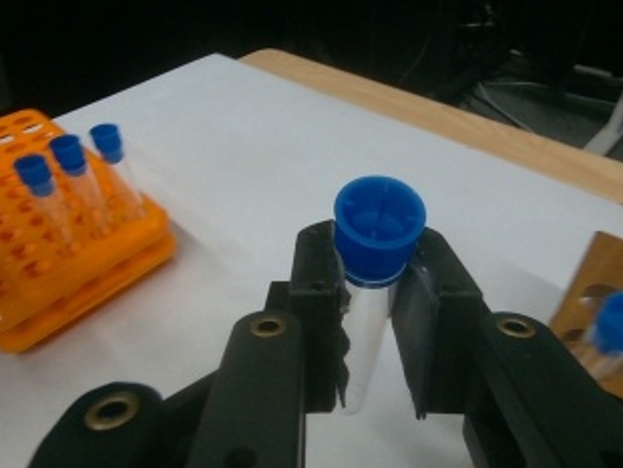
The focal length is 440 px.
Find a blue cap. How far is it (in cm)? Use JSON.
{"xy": [380, 213], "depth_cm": 7.5}
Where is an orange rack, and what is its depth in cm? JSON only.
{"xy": [27, 286], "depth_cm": 25.2}
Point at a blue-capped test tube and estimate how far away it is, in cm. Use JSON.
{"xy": [65, 145], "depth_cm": 23.5}
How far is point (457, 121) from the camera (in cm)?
49.7
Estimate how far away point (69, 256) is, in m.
0.273
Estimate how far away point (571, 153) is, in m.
0.442
